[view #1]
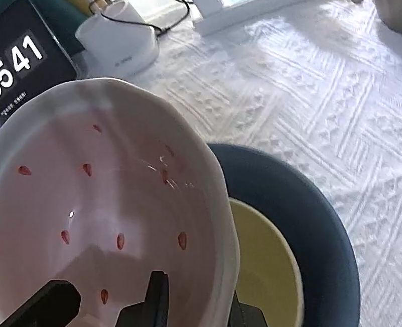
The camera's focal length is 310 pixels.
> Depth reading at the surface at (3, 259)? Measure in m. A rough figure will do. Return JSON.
{"answer_m": 0.11}
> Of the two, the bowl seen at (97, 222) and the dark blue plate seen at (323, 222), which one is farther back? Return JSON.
{"answer": "bowl"}
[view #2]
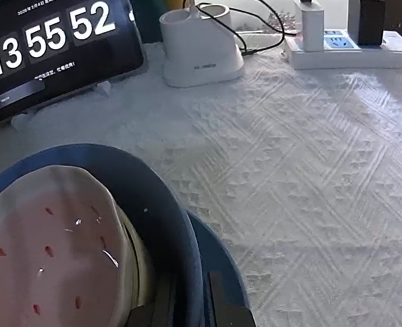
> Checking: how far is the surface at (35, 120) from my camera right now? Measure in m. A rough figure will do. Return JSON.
{"answer_m": 0.38}
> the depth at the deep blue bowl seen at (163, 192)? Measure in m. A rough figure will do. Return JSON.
{"answer_m": 0.13}
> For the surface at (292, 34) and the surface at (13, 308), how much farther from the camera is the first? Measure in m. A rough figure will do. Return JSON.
{"answer_m": 0.25}
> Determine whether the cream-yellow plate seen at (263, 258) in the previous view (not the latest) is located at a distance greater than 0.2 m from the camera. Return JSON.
{"answer": false}
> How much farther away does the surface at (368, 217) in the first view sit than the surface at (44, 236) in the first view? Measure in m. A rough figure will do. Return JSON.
{"answer_m": 0.05}
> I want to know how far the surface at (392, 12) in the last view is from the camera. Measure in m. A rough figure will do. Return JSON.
{"answer_m": 0.42}
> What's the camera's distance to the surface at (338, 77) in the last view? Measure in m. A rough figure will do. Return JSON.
{"answer_m": 0.34}
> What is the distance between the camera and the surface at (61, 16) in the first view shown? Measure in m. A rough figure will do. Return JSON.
{"answer_m": 0.40}
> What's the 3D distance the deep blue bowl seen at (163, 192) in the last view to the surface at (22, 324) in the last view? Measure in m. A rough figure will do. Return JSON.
{"answer_m": 0.11}
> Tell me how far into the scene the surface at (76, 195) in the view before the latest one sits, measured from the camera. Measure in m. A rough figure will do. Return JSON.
{"answer_m": 0.14}
